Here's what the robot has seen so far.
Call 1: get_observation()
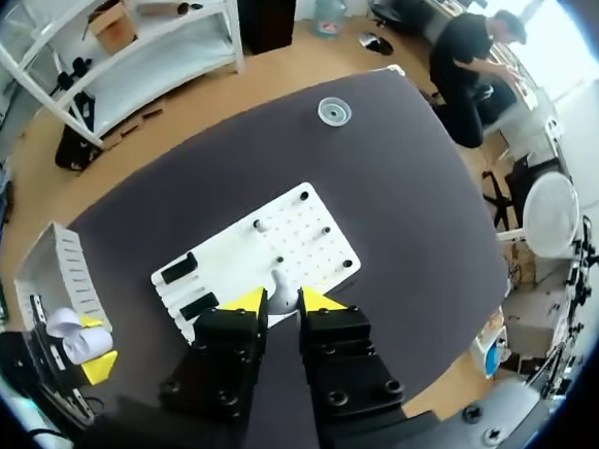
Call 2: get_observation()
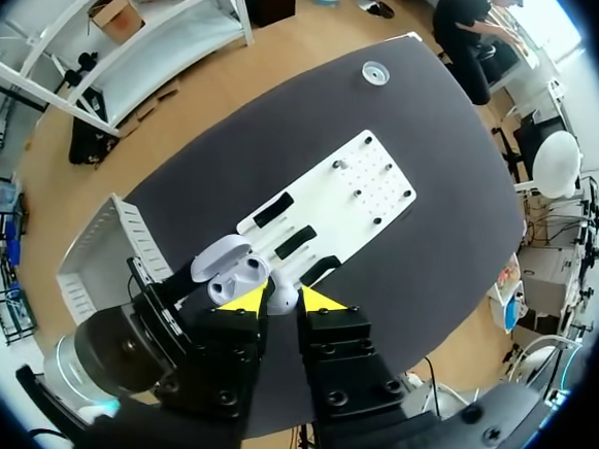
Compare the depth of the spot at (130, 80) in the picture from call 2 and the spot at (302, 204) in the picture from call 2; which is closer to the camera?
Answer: spot at (302, 204) in the picture from call 2
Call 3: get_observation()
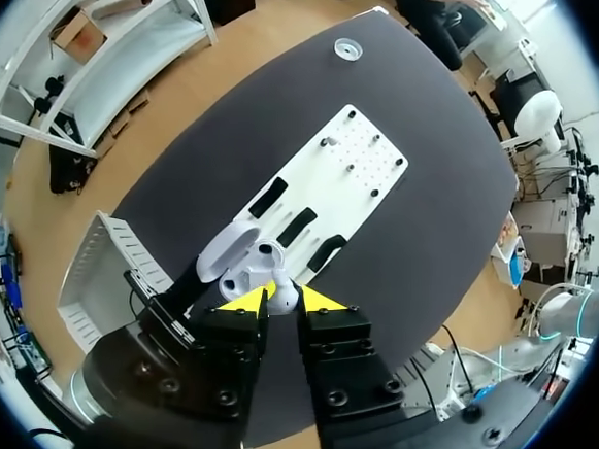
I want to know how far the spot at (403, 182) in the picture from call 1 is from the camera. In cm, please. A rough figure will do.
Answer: 36
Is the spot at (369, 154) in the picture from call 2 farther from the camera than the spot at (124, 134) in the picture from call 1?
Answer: No.
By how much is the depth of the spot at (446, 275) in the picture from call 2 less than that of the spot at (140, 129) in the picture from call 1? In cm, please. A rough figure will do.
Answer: 67
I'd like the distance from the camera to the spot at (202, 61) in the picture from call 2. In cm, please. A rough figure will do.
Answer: 108
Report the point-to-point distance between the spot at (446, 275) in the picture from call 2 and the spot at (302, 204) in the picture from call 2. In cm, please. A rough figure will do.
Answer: 35
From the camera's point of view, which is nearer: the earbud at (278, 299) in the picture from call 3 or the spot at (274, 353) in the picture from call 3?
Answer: earbud at (278, 299) in the picture from call 3
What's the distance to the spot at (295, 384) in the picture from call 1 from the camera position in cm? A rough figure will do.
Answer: 29
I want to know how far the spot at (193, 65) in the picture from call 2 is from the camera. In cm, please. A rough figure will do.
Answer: 107
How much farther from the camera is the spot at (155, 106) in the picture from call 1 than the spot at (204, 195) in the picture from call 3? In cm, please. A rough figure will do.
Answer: 71
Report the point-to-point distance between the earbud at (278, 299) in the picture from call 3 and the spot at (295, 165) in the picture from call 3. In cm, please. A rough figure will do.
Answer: 27
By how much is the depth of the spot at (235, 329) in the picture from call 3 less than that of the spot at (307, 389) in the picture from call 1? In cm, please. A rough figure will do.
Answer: 22
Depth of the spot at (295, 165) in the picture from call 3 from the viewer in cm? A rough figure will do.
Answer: 34
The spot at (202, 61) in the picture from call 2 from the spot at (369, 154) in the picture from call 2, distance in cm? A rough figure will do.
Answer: 145
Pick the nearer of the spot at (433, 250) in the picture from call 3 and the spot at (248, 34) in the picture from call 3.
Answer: spot at (433, 250) in the picture from call 3
